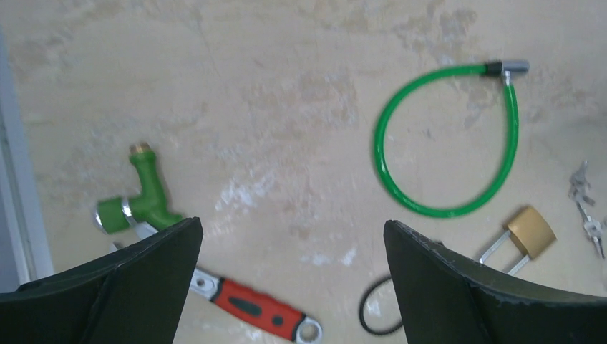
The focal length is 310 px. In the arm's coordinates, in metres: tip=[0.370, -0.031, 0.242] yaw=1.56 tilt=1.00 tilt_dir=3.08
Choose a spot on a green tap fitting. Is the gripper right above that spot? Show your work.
Green tap fitting: pixel (121, 211)
Where the gripper would land: (283, 223)
Gap right in the image ~ -0.171 m
Gap up in the image ~ 0.011 m
Image right, in the arm's axes = (cos(yaw), sin(yaw)) = (cos(1.56), sin(1.56)) = (0.011, 1.000)
Image up, in the arm's axes = (-sin(yaw), cos(yaw)) = (-1.000, 0.011)
Move = gap right * image right + gap up * image up = -0.171 * (0.011, 1.000) + 0.011 * (-1.000, 0.011) = (-0.013, -0.171) m
New position = tip + move = (0.370, -0.031) + (-0.013, -0.171) = (0.357, -0.202) m
Distance to move = sqrt((-0.013)**2 + (-0.171)**2) = 0.171 m
Lined up (within 0.02 m)? 0.171 >= 0.02, so no
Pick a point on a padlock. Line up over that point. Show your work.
Padlock: pixel (527, 228)
Where the gripper would land: (283, 223)
Gap right in the image ~ 0.313 m
Gap up in the image ~ -0.006 m
Image right, in the arm's axes = (cos(yaw), sin(yaw)) = (cos(1.56), sin(1.56)) = (0.011, 1.000)
Image up, in the arm's axes = (-sin(yaw), cos(yaw)) = (-1.000, 0.011)
Move = gap right * image right + gap up * image up = 0.313 * (0.011, 1.000) + (-0.006) * (-1.000, 0.011) = (0.009, 0.313) m
New position = tip + move = (0.370, -0.031) + (0.009, 0.313) = (0.379, 0.282) m
Distance to move = sqrt(0.009**2 + 0.313**2) = 0.313 m
Already lined up (within 0.02 m)? 0.313 >= 0.02, so no
